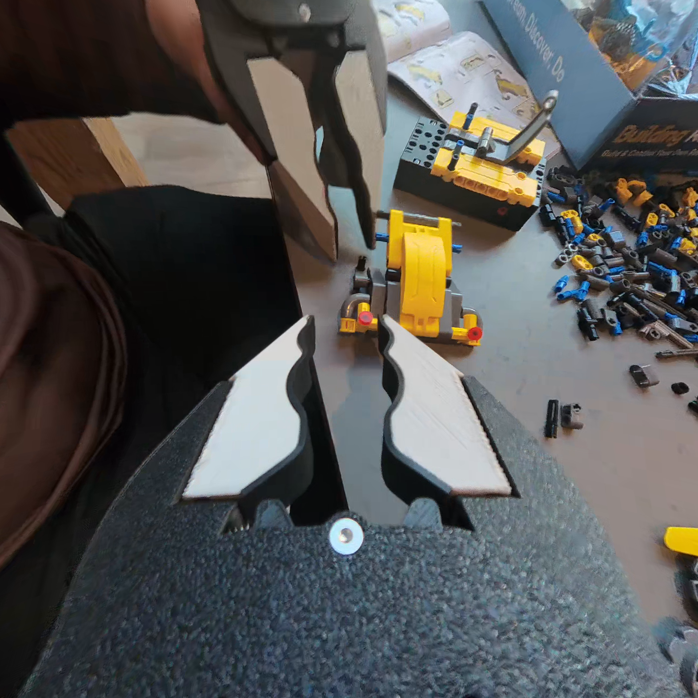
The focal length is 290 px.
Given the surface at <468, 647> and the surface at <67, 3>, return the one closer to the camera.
the surface at <468, 647>
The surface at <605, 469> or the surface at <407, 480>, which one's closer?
the surface at <407, 480>
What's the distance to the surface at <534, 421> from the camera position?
~174 mm
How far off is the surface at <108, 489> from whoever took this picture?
~213 mm
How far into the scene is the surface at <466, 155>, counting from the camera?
~208 mm
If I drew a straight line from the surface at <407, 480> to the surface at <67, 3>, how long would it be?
~316 mm
